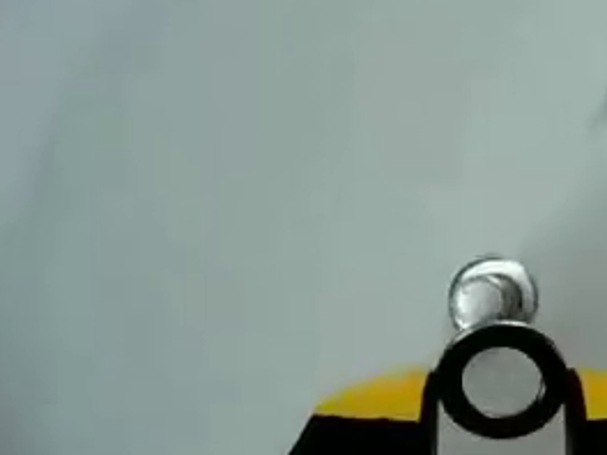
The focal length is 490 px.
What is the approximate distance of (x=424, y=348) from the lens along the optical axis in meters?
0.211

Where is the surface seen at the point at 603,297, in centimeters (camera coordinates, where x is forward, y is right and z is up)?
(17.9, 12.5, -3.4)

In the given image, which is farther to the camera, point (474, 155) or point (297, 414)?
point (297, 414)

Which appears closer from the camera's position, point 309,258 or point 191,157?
point 309,258

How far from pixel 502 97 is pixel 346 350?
0.142m

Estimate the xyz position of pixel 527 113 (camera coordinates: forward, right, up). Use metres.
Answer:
(0.203, 0.103, 0.053)

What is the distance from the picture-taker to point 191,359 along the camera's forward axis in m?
0.266

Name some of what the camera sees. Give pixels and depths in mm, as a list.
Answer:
- threaded stud (490, 295): 137 mm
- white table (300, 54): 262 mm
- washer (502, 380): 194 mm

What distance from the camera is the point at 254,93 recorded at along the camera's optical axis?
0.888ft

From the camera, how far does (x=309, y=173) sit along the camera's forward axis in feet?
0.811

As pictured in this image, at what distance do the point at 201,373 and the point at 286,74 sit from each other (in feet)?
0.559

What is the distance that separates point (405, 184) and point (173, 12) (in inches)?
8.42

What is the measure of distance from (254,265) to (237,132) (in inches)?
2.91

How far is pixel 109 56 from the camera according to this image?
33.9cm

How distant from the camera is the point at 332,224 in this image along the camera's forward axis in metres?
0.238

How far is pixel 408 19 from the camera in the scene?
0.237 m

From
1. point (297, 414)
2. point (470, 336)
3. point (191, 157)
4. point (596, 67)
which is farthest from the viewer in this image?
point (191, 157)

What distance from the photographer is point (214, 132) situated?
278mm
